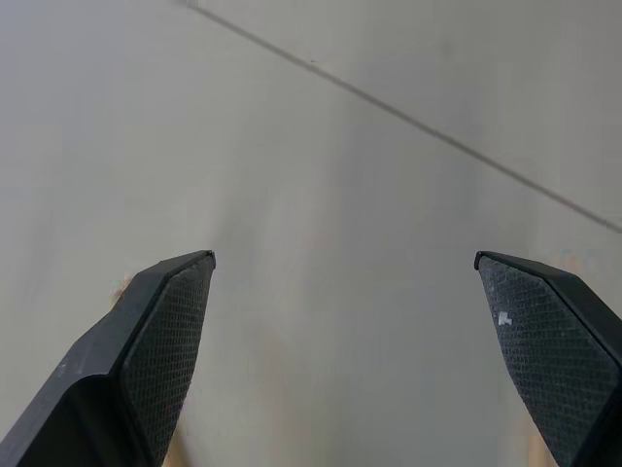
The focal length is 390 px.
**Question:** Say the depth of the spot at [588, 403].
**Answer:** 0.061 m, roughly.

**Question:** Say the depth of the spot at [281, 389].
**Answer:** 0.123 m, roughly.

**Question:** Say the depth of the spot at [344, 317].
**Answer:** 0.133 m, roughly.

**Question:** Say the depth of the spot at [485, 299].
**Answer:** 0.140 m, roughly.

